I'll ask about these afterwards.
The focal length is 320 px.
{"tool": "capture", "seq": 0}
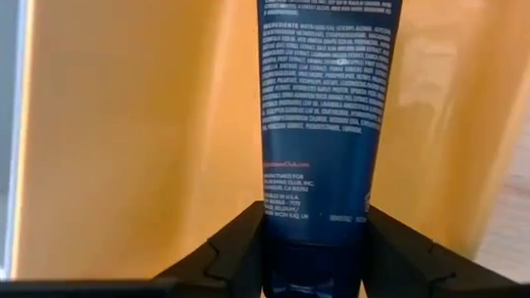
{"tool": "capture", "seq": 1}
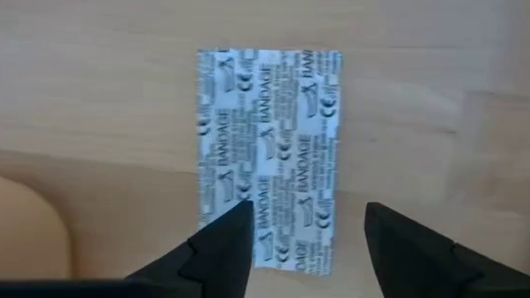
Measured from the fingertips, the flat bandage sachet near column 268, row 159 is 32 mm away.
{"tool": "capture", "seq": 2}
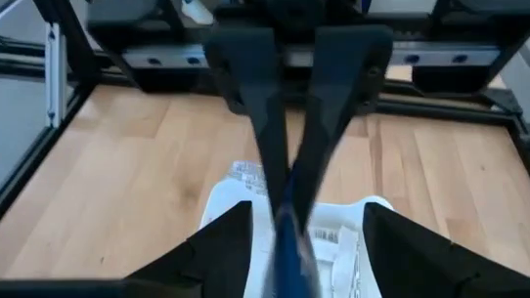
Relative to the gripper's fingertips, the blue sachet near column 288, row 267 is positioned 8 mm left, 15 mm down and 7 mm back.
